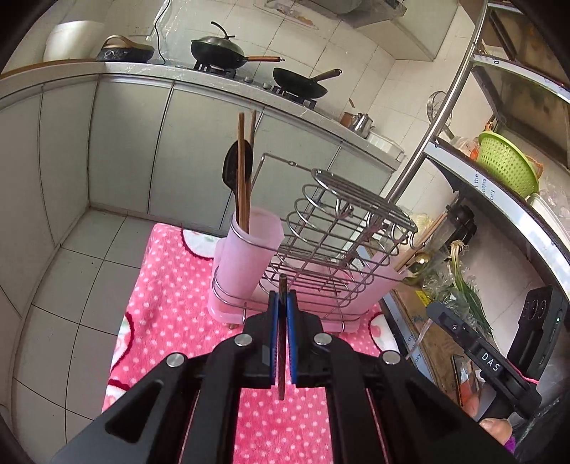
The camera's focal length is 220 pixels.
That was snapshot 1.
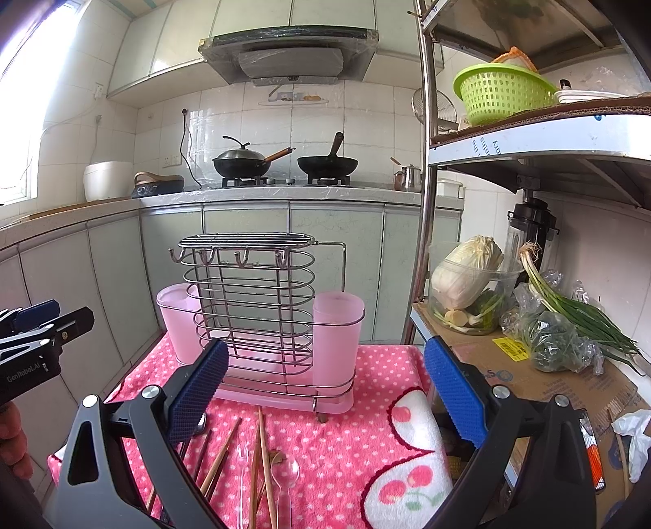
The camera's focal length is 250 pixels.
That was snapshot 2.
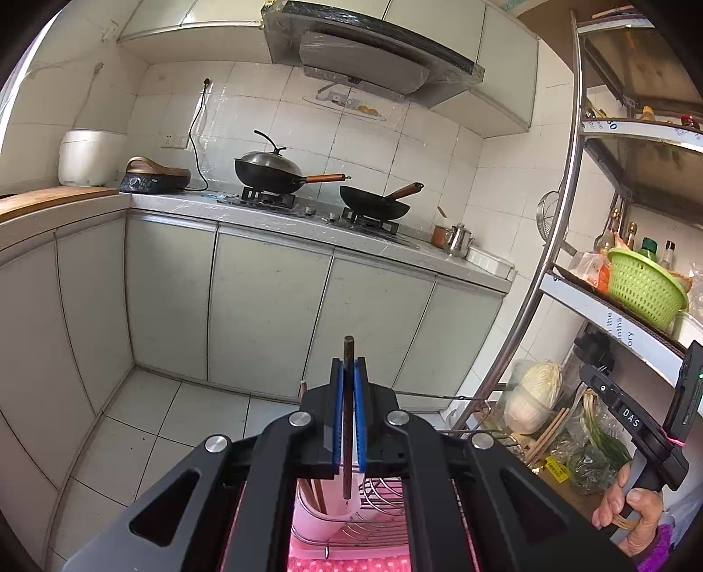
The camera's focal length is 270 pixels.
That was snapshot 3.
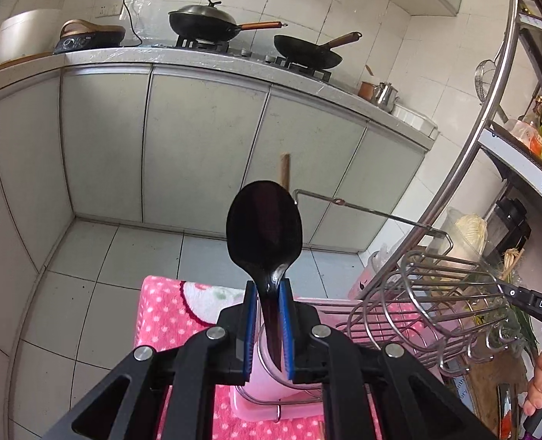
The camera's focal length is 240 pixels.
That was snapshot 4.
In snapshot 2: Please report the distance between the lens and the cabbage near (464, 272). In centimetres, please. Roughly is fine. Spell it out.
Forty-four centimetres.

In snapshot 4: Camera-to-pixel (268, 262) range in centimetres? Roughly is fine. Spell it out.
Twelve centimetres.

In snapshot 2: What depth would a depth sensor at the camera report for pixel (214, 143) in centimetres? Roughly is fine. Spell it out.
One hundred forty centimetres.

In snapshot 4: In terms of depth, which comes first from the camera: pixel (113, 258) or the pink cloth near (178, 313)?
The pink cloth near (178, 313).

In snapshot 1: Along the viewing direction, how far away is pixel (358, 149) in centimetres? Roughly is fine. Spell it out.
Ninety-seven centimetres.

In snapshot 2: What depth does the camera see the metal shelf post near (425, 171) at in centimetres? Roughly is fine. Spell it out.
Fifty-four centimetres.

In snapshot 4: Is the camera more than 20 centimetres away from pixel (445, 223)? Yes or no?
Yes.

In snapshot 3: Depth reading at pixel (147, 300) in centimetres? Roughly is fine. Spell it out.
Eighty-two centimetres.

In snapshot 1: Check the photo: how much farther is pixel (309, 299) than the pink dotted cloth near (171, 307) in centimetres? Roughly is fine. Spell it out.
Nine centimetres.

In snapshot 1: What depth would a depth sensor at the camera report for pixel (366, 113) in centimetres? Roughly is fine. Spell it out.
One hundred thirty-five centimetres.

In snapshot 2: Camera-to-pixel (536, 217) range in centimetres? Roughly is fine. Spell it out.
Forty-two centimetres.

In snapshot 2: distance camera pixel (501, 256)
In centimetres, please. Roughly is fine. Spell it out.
Forty-nine centimetres.

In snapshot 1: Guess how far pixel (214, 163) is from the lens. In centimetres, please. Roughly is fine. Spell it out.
Eighty-nine centimetres.

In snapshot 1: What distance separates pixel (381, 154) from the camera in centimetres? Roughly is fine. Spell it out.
One hundred centimetres.

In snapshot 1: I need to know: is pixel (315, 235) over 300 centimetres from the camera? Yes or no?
No.

